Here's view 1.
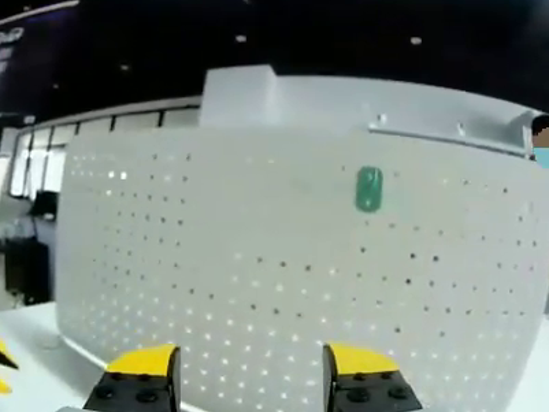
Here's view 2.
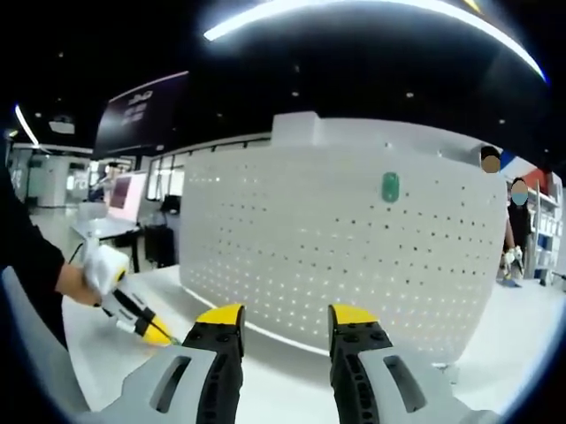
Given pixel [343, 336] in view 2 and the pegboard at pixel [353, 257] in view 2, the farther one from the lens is the pegboard at pixel [353, 257] in view 2.
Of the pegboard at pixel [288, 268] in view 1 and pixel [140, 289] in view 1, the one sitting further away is pixel [140, 289] in view 1.
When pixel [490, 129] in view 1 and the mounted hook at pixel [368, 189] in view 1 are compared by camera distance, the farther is pixel [490, 129] in view 1.
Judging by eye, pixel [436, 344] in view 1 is 24.4 cm from the camera.
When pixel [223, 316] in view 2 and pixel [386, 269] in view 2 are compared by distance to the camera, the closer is pixel [223, 316] in view 2.
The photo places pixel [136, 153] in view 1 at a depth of 35.1 cm.
